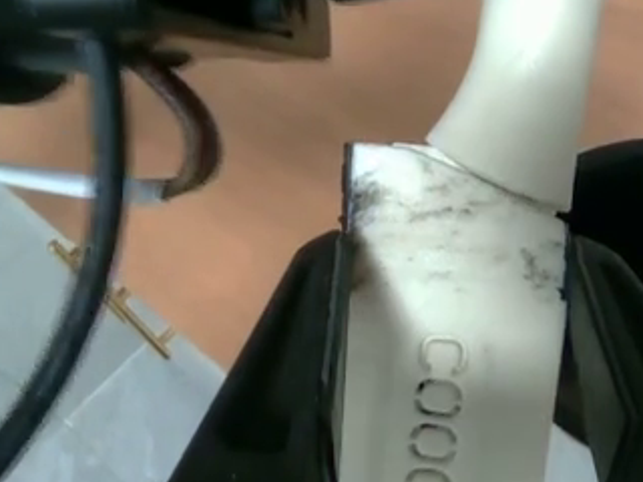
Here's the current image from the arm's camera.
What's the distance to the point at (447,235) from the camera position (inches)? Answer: Relative to the camera, the point at (447,235) sits at a depth of 4.8in.
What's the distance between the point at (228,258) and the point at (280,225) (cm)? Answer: Measured in 3D, the distance from the point at (228,258) to the point at (280,225) is 5.0cm.
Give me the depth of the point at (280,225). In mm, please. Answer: The range from the camera to the point at (280,225) is 559mm.
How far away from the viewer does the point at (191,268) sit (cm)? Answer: The point at (191,268) appears at a camera distance of 55.1cm.
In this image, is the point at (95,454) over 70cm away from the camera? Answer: Yep
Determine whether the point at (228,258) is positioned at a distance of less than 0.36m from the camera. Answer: Nope
